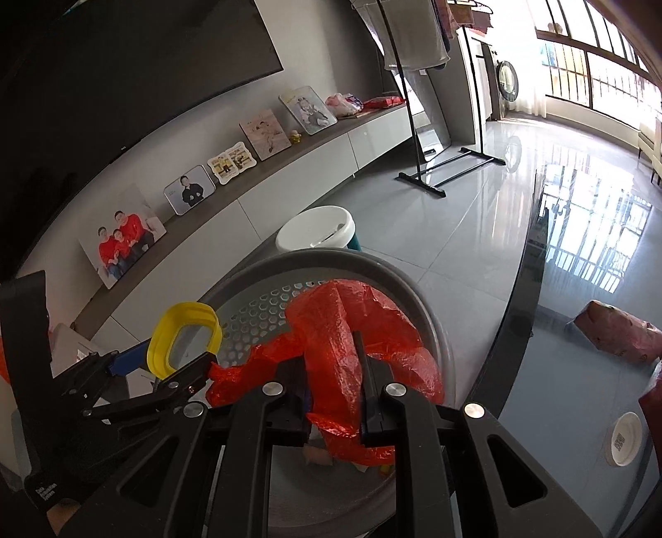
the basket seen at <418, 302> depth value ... 6.8 inches
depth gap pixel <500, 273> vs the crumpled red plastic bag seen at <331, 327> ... 23.3 inches
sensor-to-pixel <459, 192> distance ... 41.7 inches
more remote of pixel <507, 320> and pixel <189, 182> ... Pixel <189, 182>
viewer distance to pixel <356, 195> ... 50.1 inches
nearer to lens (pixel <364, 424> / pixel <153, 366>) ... Pixel <364, 424>
